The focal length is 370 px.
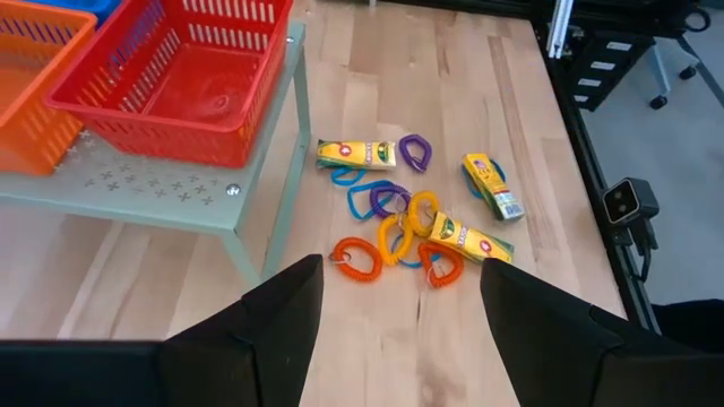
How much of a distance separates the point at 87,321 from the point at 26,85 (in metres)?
0.208

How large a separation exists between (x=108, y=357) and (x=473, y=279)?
39.6cm

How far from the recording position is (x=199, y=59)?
315 millimetres

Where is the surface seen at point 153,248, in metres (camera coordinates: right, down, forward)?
(-0.221, 0.043, 0.380)

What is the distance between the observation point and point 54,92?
20.6 centimetres

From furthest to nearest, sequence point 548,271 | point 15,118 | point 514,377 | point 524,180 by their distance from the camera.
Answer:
point 524,180
point 548,271
point 15,118
point 514,377

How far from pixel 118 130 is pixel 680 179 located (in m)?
2.068

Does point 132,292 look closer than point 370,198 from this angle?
Yes

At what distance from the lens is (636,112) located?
71.52 inches

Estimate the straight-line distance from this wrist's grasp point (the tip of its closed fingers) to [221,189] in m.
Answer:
0.182

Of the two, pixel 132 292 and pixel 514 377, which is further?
pixel 132 292

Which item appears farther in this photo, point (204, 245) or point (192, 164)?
point (204, 245)

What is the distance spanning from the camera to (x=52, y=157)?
0.780 ft

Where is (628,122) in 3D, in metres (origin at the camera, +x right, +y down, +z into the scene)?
(1.284, -0.414, 1.769)

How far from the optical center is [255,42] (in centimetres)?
31.5

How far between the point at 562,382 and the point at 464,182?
41.4 cm

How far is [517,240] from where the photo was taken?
0.431 m

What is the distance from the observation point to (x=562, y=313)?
0.070 metres

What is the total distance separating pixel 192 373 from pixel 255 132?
0.772ft

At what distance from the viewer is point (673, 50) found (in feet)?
7.086

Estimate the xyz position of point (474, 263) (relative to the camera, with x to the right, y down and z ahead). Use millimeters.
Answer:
(122, 63, 409)

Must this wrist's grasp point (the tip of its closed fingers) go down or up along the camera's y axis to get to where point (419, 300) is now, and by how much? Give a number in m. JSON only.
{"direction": "down", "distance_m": 0.077}

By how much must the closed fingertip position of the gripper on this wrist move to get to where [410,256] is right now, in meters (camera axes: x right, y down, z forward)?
(0.039, 0.035, 0.295)

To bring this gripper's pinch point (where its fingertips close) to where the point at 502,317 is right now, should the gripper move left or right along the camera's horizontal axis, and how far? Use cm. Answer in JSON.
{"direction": "right", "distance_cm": 2.4}

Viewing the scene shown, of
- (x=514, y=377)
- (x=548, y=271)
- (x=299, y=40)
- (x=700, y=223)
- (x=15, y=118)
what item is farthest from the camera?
(x=700, y=223)

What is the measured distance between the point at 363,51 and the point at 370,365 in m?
0.469

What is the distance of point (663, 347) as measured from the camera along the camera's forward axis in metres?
0.058
